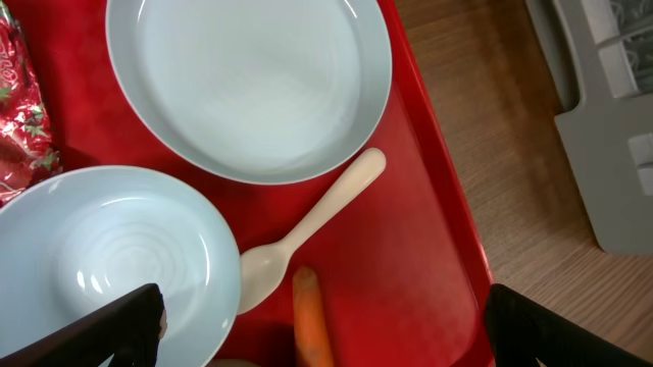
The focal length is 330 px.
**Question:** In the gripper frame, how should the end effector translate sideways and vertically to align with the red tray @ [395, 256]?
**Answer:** 0.056 m right, 0.098 m down

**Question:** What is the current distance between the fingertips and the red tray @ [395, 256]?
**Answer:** roughly 0.183 m

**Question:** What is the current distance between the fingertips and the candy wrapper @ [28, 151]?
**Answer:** roughly 0.188 m

